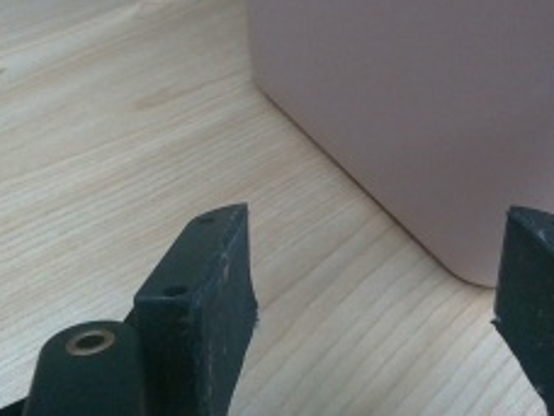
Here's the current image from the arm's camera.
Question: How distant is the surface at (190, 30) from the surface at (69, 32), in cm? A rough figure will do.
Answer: 6

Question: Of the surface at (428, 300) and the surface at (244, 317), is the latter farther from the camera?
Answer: No

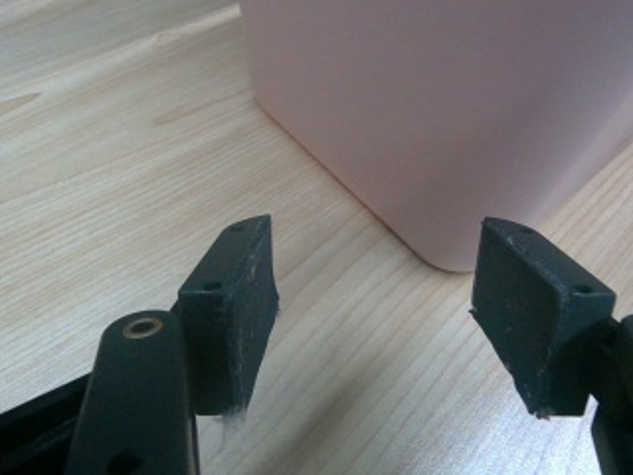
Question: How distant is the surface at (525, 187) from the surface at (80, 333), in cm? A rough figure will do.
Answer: 15

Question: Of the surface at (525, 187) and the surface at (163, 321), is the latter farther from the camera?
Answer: No

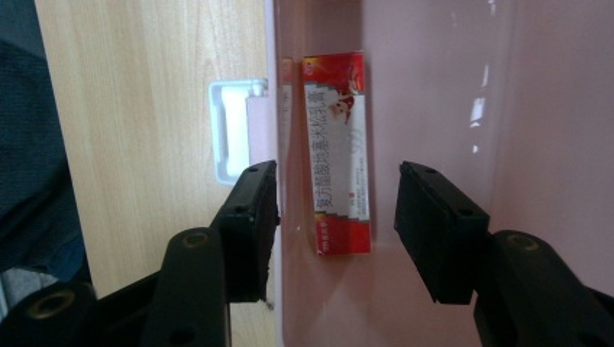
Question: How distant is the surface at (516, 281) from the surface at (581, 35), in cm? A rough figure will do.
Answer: 25

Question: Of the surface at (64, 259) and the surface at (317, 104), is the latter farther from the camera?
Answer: No

